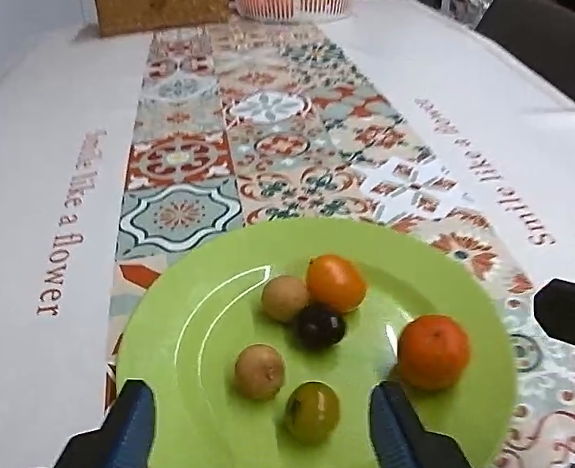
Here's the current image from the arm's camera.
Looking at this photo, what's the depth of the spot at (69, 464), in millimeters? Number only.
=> 81
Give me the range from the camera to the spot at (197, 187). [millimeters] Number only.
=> 414
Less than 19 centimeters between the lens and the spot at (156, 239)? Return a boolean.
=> False
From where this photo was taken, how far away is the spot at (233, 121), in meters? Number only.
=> 0.51
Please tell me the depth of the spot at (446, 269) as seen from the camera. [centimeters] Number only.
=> 30
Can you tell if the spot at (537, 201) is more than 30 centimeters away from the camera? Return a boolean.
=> True
